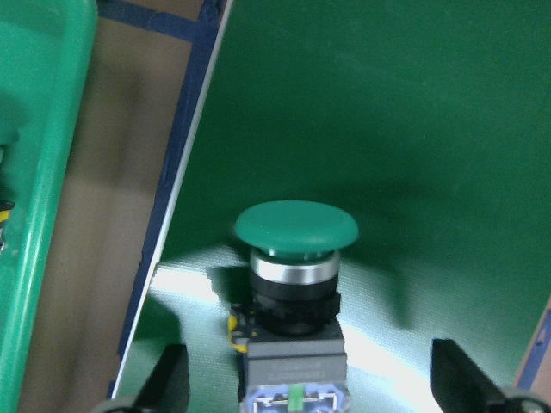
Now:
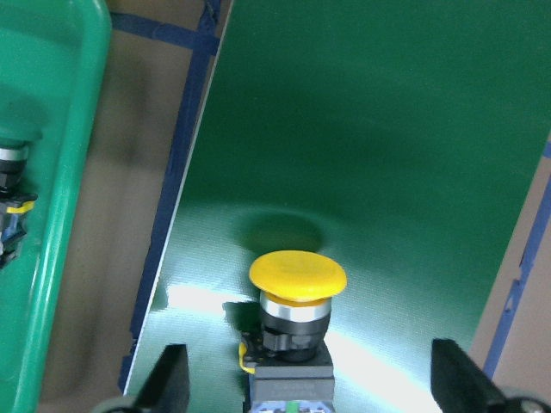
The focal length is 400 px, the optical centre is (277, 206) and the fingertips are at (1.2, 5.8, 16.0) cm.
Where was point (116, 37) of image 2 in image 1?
[105, 26]
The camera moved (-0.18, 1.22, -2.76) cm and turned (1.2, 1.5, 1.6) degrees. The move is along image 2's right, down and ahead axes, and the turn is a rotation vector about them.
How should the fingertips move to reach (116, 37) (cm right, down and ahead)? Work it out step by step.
Same point in image 1: (105, 26)
Lens distortion: small
Corrected for the turn = (105, 26) rotated by (-1.2, -1.5, -1.6) degrees = (89, 39)
Disparity in x = 89 − 116 = -27 px
Pixels from centre = 89 − 277 = -188 px
Depth = (focal length × move right − pixels from centre × move ahead) / disparity = (400 × (-0.18) − (-188) × (-2.76)) / (-27) = (-72 − 518.88) / (-27) = -590.88 / (-27) = 21.9 cm
Right of the camera = (x − centre x) × depth / focal length = (116 − 277) × 21.9 / 400 = -8.8 cm
Down from the camera = (y − centre y) × depth / focal length = (37 − 206) × 21.9 / 400 = -9.3 cm
From the fingertips = (right, down, depth) − fingertips = (-8.8, -9.3, 21.9) − (1.2, 5.8, 16.0) = (-10.0, -15.1, 5.9) cm
Is that point where the fingertips would close? no
